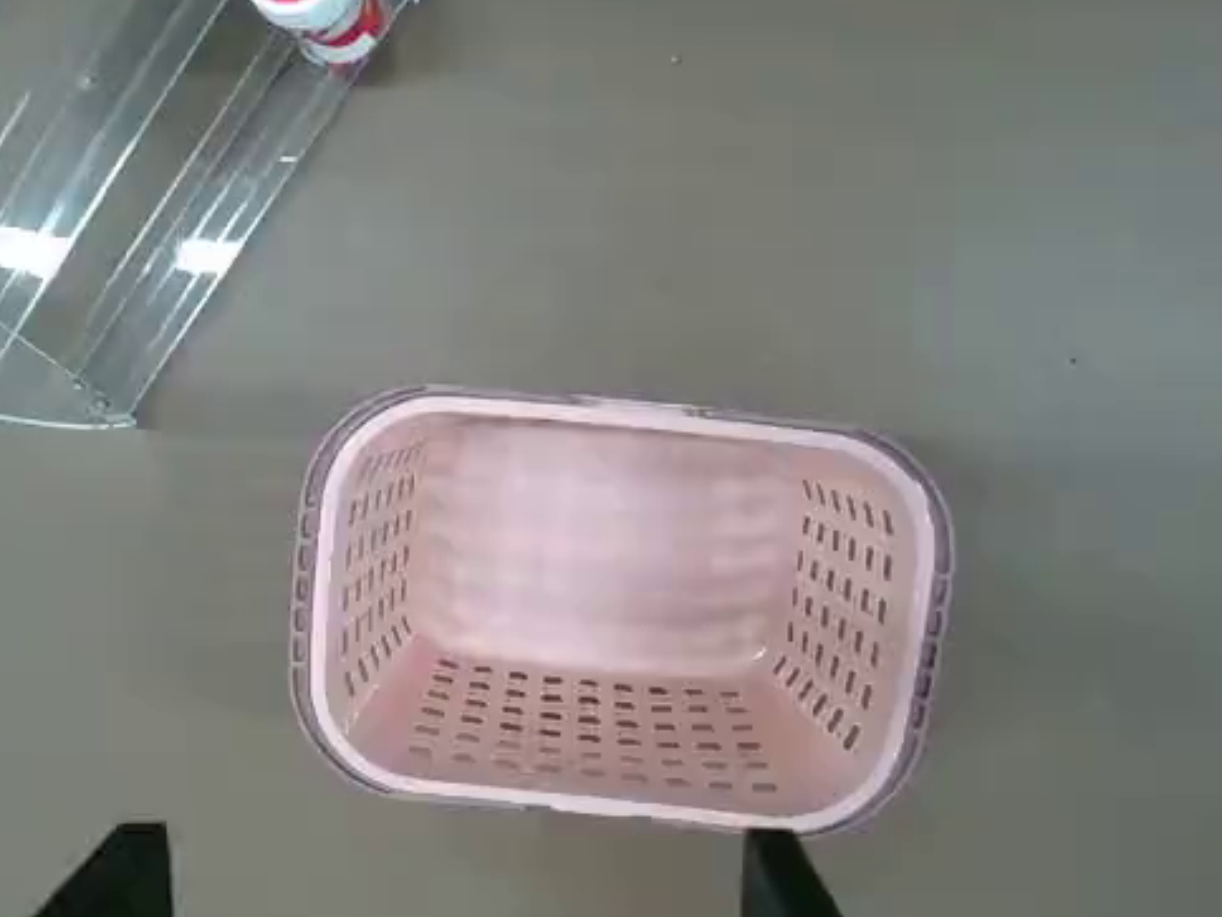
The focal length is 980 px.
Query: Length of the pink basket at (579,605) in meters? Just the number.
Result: 0.299
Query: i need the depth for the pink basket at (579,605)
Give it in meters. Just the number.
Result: 0.629
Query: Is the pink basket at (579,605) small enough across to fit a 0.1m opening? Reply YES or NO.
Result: NO
